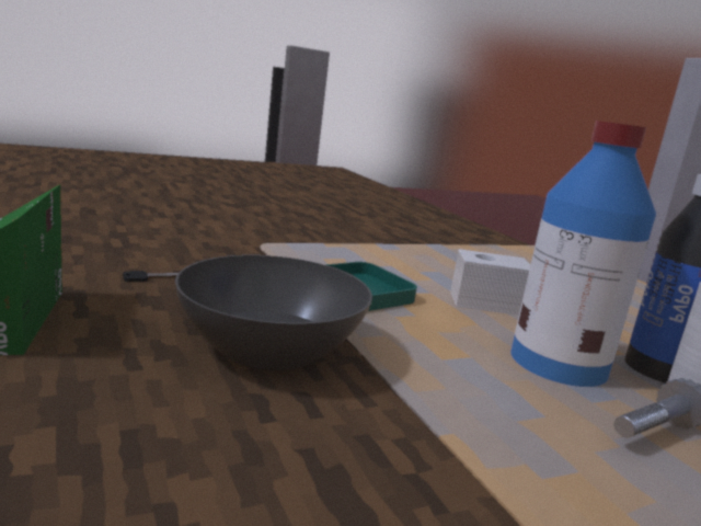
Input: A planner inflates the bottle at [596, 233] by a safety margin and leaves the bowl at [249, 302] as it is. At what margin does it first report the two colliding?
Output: Approximately 11.1 cm.
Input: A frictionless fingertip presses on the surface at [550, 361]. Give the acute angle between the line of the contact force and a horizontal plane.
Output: Approximately 1°.
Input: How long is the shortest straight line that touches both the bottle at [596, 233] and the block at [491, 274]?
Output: Approximately 5.6 cm.
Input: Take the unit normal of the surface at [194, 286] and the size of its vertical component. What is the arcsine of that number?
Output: Approximately 26°.
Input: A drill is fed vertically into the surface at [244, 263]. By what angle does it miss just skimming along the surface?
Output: Approximately 14°.
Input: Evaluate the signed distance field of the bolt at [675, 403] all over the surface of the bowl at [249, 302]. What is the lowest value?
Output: Approximately 15.0 cm.
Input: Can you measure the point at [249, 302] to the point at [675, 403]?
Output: Approximately 27.7 cm.
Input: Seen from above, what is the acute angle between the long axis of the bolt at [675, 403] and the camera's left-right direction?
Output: Approximately 34°.
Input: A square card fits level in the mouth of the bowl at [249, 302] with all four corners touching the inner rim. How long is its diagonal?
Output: Approximately 12.1 cm.
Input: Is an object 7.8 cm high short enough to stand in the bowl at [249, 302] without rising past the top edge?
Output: No.
